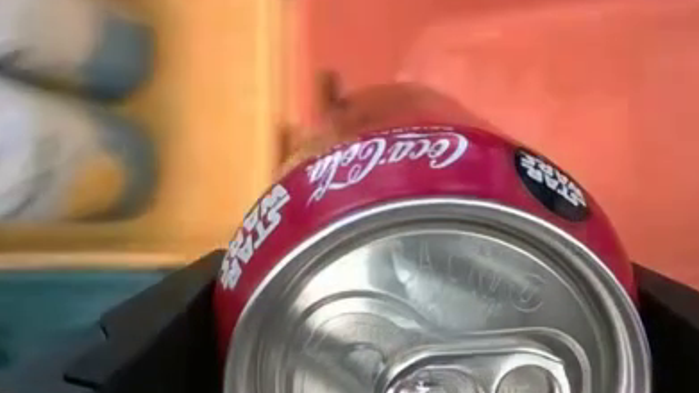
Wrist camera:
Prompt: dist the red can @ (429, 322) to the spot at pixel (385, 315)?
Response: 0.006 m.

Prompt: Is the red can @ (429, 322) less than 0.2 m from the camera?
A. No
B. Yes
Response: B.

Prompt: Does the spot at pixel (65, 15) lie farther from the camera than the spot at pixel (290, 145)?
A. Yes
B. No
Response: A.

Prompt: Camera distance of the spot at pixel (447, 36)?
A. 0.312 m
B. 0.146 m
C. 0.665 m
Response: A.

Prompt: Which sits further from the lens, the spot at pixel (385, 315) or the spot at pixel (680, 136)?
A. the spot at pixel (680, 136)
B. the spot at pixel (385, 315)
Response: A.

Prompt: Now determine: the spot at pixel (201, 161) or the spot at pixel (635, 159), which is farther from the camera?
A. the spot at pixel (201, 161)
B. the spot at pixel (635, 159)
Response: A.

